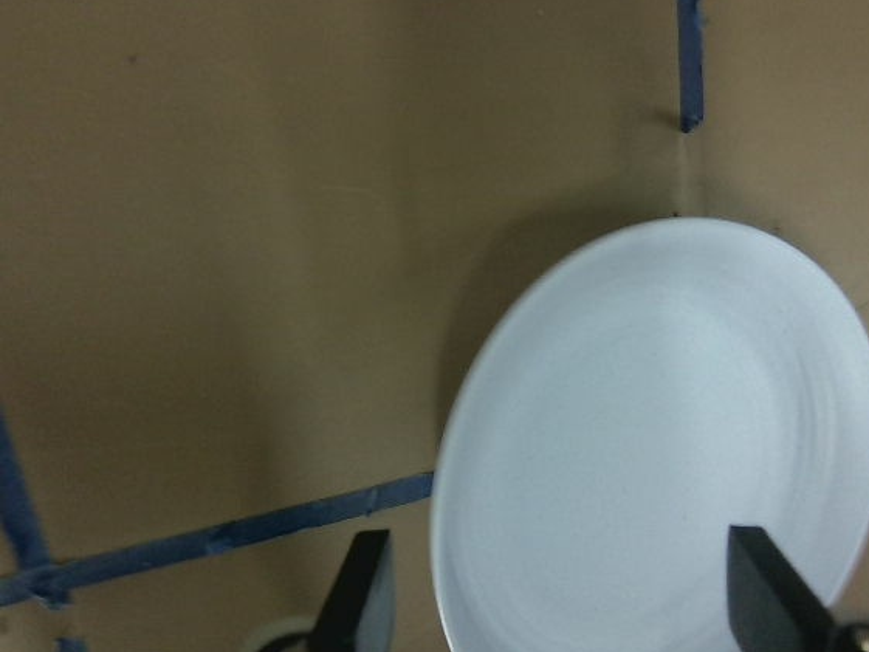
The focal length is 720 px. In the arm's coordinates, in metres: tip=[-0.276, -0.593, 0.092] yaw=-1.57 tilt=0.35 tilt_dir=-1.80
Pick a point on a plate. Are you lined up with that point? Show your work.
Plate: at (679, 386)
Going straight down, the gripper lands at: (450, 427)
Error right in the picture ≈ 0.096 m
Error up in the picture ≈ -0.001 m
Picture right, in the arm's axes = (cos(yaw), sin(yaw)) = (cos(-1.57), sin(-1.57)) = (0.001, -1.000)
Picture up, in the arm's axes = (-sin(yaw), cos(yaw)) = (1.000, 0.001)
Move = error right × picture right + error up × picture up = 0.096 × (0.001, -1.000) + (-0.001) × (1.000, 0.001) = (-0.001, -0.096) m
Goal = tip + move = (-0.276, -0.593) + (-0.001, -0.096) = (-0.277, -0.689) m
Distance to move = √((-0.001)² + (-0.096)²) = 0.096 m
Lined up (within 0.02 m)? 0.096 ≥ 0.02, so no
